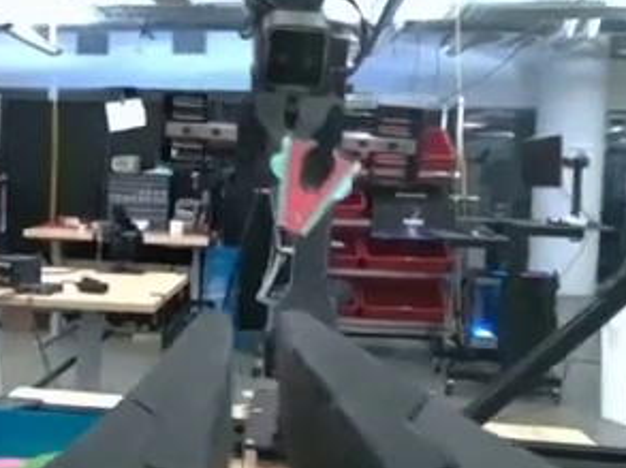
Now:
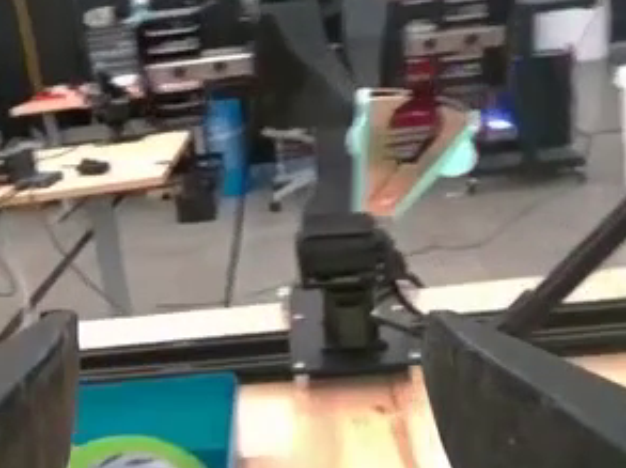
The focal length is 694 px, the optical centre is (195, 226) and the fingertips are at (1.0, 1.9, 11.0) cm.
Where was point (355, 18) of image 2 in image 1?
[307, 112]
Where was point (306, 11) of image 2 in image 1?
[277, 103]
